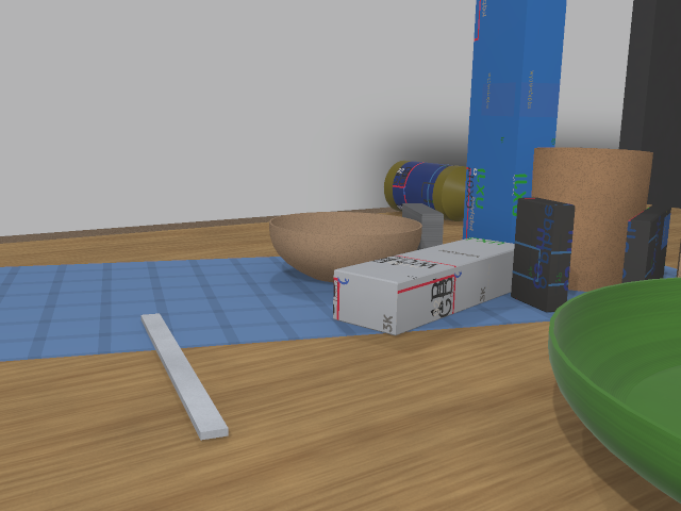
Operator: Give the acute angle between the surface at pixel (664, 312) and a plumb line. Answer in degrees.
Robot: 32
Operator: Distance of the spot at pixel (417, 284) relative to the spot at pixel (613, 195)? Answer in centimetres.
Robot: 16.8
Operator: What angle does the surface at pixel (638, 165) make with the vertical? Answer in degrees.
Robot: 0
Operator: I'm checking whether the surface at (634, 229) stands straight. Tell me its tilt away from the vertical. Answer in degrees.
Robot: 0
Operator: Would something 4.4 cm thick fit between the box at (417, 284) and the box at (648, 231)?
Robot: yes
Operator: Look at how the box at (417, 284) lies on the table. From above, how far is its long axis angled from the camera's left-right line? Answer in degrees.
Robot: 50
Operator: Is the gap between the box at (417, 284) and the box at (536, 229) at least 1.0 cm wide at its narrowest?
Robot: no
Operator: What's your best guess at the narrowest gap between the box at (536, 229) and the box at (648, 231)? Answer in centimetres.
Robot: 3.0
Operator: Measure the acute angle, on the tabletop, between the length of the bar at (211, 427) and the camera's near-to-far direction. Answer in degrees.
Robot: 23
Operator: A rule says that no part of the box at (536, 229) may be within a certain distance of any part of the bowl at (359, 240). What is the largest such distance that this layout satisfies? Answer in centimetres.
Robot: 6.7
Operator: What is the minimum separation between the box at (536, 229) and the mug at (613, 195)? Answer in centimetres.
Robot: 3.1
